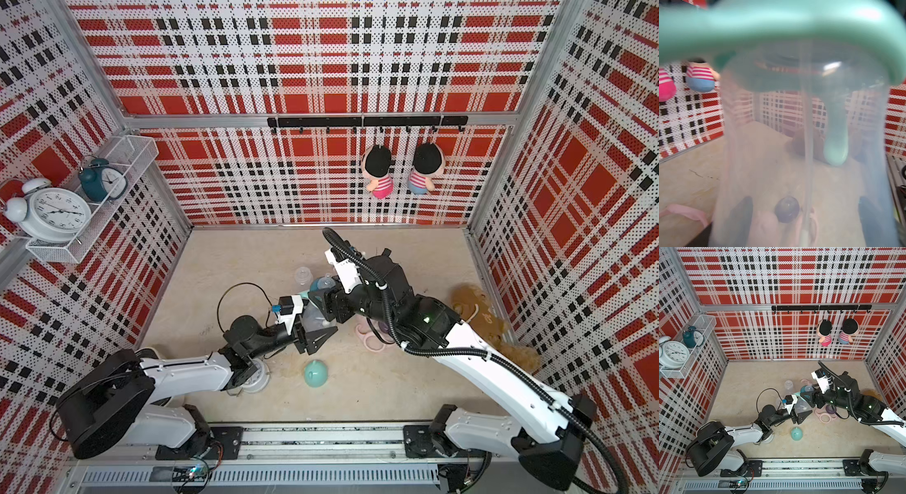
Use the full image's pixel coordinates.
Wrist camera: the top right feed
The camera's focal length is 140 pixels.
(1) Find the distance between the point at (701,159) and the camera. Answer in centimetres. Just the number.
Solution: 54.2
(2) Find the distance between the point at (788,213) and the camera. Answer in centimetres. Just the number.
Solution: 11.4
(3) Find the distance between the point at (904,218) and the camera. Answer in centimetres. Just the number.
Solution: 29.8
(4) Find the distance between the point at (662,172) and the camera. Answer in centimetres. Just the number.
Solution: 48.0
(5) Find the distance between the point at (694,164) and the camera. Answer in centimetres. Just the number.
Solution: 51.6
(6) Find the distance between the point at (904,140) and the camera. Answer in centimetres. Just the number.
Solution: 51.7
